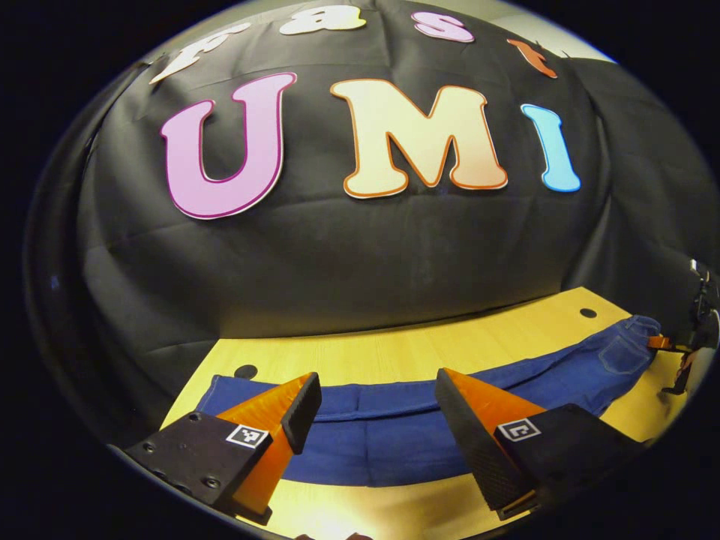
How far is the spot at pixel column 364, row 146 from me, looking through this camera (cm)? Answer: It's roughly 36.3 centimeters from the lens.
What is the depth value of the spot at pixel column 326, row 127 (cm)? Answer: I'd estimate 34.2 centimeters.
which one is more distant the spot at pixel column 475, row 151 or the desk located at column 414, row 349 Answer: Probably the desk located at column 414, row 349.
